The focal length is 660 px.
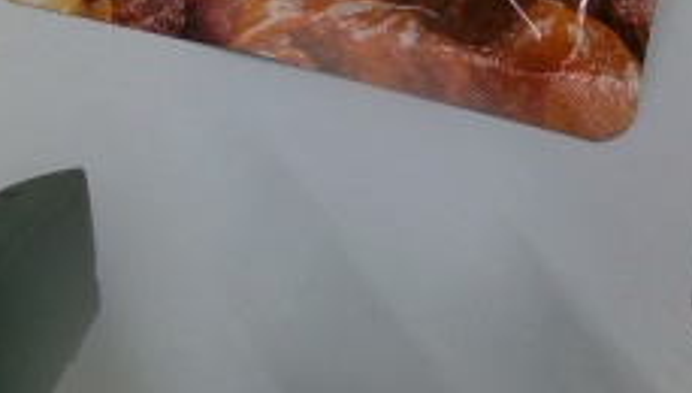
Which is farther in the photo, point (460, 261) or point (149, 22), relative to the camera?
point (149, 22)

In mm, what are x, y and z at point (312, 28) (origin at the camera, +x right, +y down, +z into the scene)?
(-8, -40, 153)

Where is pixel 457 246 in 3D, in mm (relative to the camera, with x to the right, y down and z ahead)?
(23, 10, 135)

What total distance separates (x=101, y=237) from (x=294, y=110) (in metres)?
0.050

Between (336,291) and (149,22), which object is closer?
(336,291)

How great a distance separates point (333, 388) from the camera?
4.91 inches

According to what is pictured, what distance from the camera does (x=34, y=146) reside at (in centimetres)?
14.6

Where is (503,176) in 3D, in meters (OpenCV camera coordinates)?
(0.033, -0.004, 0.140)

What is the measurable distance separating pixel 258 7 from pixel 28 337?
10.4 centimetres

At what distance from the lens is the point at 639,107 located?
0.146 meters

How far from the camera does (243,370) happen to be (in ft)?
0.414

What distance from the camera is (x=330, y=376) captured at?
0.125 meters

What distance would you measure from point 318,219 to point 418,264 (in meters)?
0.022

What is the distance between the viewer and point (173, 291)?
132mm

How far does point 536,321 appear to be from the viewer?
0.422 ft

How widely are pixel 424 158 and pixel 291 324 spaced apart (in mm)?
45

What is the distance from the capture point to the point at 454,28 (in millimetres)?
151

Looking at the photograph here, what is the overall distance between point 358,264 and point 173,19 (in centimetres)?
7.5

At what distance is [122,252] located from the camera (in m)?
0.136

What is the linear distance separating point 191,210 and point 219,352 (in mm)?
30

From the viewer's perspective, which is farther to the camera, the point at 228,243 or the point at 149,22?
the point at 149,22
